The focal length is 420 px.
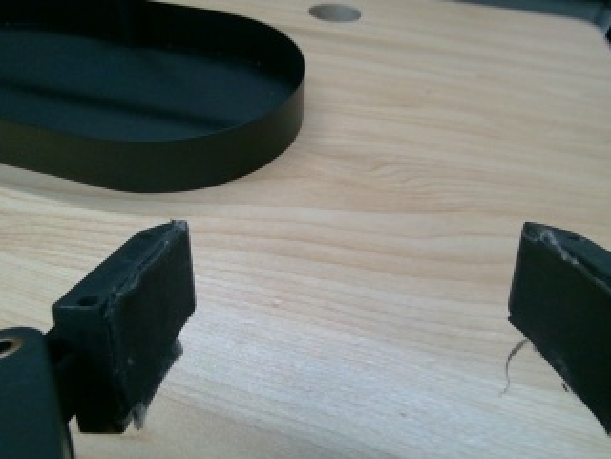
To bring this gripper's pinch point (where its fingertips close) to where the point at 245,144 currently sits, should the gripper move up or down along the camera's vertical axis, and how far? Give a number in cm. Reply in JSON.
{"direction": "up", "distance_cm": 4.7}

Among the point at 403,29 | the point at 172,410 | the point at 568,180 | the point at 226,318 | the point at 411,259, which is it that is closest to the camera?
the point at 172,410

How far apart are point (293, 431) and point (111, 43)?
308mm

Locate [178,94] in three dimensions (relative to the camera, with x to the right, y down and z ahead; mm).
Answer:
(-81, -86, 267)

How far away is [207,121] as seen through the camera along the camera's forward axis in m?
0.247

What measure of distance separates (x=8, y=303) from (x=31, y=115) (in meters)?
0.137

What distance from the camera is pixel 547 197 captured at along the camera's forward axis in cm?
21.0

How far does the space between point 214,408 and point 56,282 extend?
8.4cm

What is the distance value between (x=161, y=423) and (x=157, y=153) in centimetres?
11.1

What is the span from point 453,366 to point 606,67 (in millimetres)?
319

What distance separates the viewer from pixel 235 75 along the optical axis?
0.942 ft

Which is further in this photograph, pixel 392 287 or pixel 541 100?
pixel 541 100

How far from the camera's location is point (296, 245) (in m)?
0.182

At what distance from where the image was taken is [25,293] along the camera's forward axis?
0.526 feet

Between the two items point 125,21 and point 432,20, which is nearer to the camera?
point 125,21

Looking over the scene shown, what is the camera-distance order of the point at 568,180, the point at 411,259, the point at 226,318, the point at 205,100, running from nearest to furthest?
1. the point at 226,318
2. the point at 411,259
3. the point at 568,180
4. the point at 205,100

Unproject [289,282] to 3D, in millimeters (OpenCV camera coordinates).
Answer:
(-6, 21, 168)

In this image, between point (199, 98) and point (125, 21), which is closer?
point (199, 98)

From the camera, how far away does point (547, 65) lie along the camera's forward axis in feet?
1.062

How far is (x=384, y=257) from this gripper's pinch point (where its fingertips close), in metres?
0.070

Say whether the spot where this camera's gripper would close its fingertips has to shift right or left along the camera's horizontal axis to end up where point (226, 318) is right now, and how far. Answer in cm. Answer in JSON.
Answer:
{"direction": "left", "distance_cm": 4.2}

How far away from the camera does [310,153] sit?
0.229 metres

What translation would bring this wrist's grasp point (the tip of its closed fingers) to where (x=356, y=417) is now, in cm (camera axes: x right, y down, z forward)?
(0.4, 5.4, 2.0)

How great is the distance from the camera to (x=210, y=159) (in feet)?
0.639

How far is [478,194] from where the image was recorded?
210mm

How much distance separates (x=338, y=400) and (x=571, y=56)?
35.8cm

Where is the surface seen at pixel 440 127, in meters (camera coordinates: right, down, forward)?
(0.083, -0.063, 0.254)
